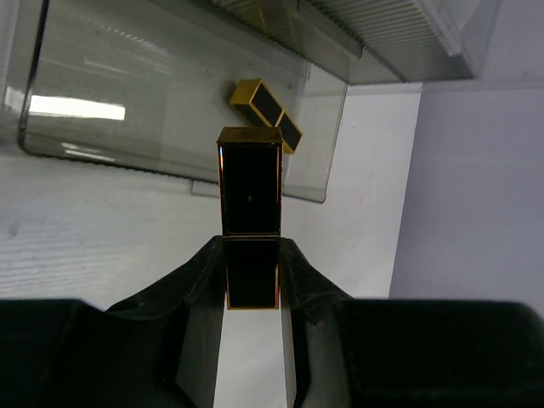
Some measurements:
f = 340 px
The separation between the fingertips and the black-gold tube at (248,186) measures 1.3 in.
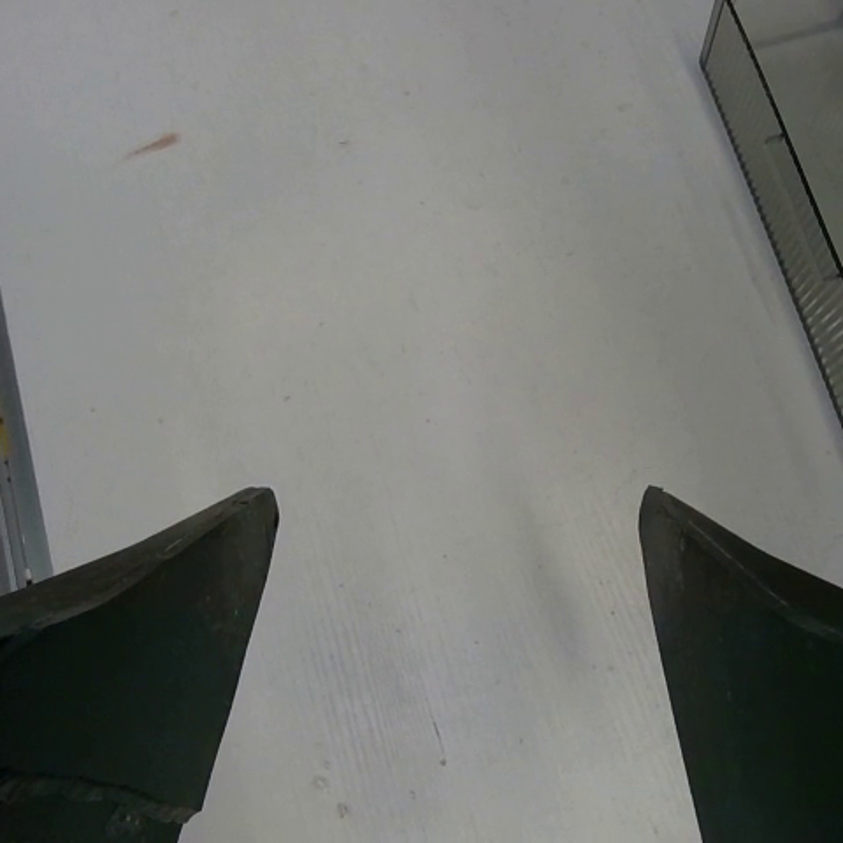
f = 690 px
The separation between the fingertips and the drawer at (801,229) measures 9.4 in.
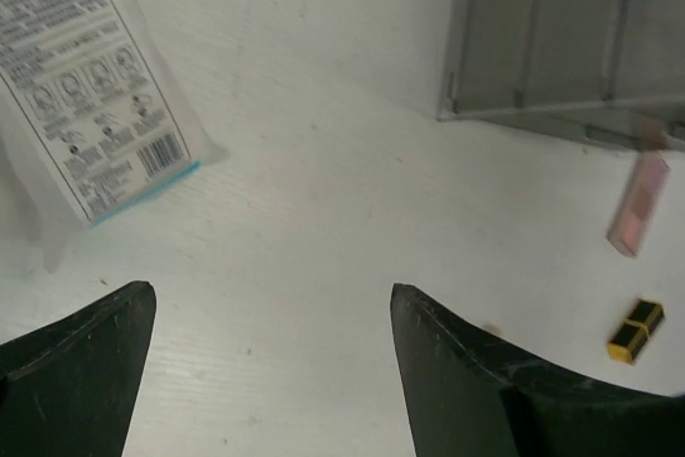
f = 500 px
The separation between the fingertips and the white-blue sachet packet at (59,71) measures 4.7 in.
